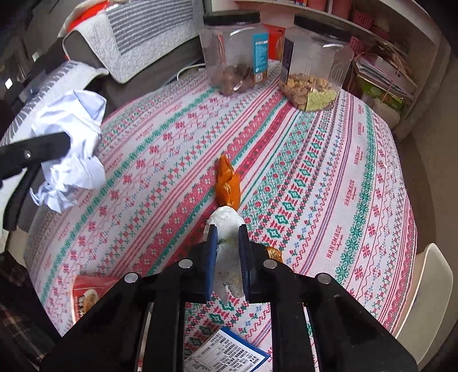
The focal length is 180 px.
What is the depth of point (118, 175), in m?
0.22
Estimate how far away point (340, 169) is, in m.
0.21
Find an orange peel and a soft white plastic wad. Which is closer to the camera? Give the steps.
Orange peel: at (227, 184), depth ≈ 18.4 cm
Soft white plastic wad: at (226, 220), depth ≈ 13.6 cm
Depths: 13.6 < 18.4
Closer to the camera: soft white plastic wad
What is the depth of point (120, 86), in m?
0.49
